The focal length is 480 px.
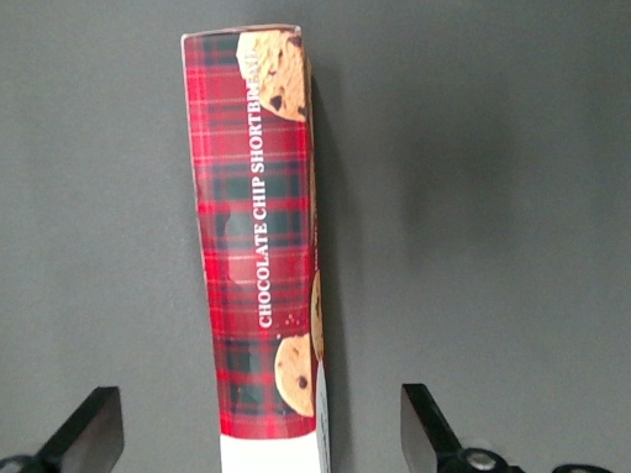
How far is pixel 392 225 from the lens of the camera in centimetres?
25.1

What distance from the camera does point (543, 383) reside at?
27.0 cm

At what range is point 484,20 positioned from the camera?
23.4 centimetres

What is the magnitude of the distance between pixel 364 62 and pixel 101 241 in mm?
164

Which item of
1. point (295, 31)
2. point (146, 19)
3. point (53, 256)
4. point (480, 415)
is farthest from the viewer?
point (480, 415)

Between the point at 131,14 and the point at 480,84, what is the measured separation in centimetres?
17.6

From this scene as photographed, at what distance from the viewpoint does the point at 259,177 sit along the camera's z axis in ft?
0.53

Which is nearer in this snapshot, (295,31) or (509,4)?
(295,31)

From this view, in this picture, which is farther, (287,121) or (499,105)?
(499,105)

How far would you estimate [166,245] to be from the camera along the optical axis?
0.25 meters

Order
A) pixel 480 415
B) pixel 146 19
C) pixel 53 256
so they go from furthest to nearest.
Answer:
pixel 480 415, pixel 53 256, pixel 146 19

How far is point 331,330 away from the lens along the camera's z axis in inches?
10.27

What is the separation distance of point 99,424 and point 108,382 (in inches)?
5.87

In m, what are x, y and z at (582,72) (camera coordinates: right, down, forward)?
(0.131, -0.081, 0.239)

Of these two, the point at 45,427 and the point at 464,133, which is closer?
the point at 464,133

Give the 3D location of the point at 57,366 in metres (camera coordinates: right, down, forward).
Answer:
(-0.145, 0.073, 0.261)

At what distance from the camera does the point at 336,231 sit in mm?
251

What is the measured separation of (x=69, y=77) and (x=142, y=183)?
0.06 meters

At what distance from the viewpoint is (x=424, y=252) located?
255mm

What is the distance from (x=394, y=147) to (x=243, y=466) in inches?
6.33

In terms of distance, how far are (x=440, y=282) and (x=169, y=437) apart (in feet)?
0.57

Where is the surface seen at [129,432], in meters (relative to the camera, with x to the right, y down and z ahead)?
(-0.107, 0.113, 0.269)

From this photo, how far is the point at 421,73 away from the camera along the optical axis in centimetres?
23.8
